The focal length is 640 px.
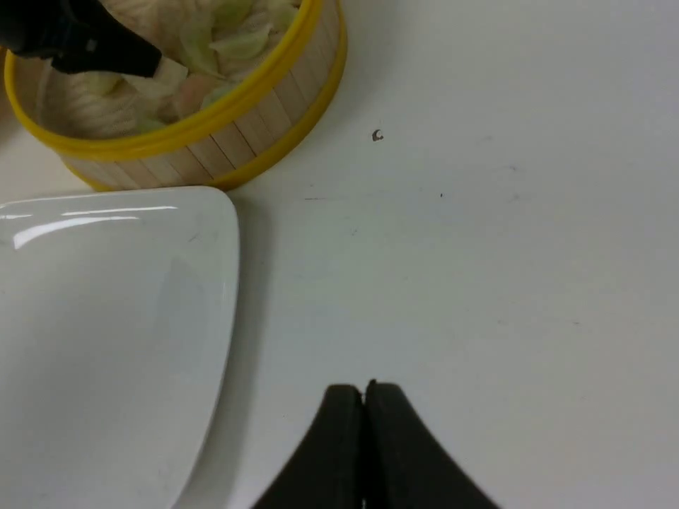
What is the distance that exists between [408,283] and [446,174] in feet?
0.270

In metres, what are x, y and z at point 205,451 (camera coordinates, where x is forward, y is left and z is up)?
(0.384, 0.080, -0.118)

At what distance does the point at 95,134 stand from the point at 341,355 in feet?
0.855

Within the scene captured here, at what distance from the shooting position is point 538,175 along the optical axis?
1.335 feet

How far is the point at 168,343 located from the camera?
423mm

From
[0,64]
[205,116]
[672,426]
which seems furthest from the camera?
[0,64]

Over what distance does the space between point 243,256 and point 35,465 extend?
0.191 meters

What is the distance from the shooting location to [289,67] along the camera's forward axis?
1.411 feet

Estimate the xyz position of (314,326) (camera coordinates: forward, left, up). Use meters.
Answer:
(0.403, 0.016, -0.046)

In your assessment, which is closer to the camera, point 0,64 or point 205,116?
point 205,116

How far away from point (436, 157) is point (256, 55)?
0.513ft

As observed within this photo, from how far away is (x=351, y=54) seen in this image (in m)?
0.505

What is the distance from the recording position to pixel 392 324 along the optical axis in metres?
0.388

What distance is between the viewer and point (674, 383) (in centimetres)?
32.8

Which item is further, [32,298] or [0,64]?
[0,64]

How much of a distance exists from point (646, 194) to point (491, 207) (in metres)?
0.089

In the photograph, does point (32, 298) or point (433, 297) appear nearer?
point (433, 297)

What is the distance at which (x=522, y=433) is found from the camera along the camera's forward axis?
0.339 meters

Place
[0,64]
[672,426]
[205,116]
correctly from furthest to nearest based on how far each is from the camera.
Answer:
1. [0,64]
2. [205,116]
3. [672,426]

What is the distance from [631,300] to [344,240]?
0.177 metres

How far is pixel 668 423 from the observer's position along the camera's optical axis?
0.321m

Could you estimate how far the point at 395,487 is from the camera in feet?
0.262

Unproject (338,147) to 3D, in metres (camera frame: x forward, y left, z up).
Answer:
(0.465, 0.001, 0.077)
